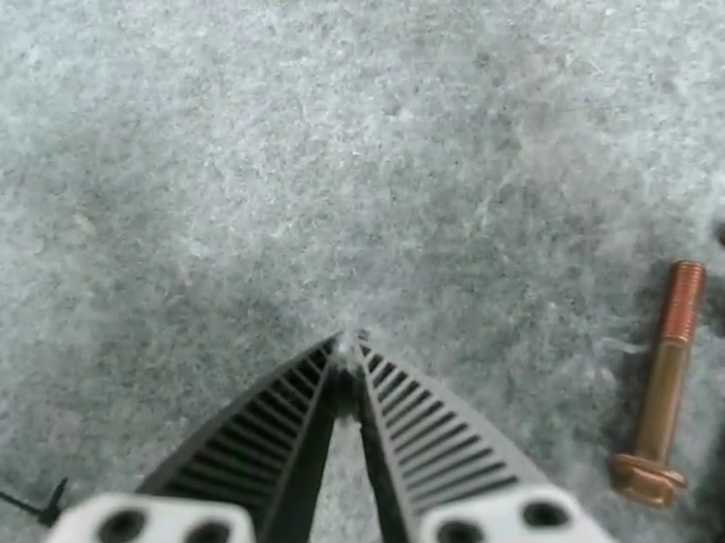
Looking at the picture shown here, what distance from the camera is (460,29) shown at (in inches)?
8.18

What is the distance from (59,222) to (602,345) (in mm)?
186

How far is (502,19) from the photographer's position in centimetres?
20.8

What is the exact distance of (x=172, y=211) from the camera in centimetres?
18.9

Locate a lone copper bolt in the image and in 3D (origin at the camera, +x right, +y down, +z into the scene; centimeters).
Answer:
(662, 392), at (8.3, 3.4, 15.0)

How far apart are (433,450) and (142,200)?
0.146 meters

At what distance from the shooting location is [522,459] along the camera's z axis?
0.087 meters

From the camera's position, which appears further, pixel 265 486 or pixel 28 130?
pixel 28 130

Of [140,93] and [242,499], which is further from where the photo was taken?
[140,93]

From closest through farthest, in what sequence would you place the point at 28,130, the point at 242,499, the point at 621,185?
the point at 242,499 → the point at 621,185 → the point at 28,130

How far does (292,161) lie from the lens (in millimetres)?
193

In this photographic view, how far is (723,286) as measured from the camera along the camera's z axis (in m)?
0.168

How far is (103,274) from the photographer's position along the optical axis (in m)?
0.183

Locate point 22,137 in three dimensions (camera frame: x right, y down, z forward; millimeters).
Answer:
(-128, -50, 203)

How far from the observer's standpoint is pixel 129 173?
0.196 metres

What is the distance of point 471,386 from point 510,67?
0.390 ft

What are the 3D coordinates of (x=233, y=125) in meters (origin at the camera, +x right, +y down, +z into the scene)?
(-0.048, -0.054, 0.200)

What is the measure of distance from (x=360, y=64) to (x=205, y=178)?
72 millimetres
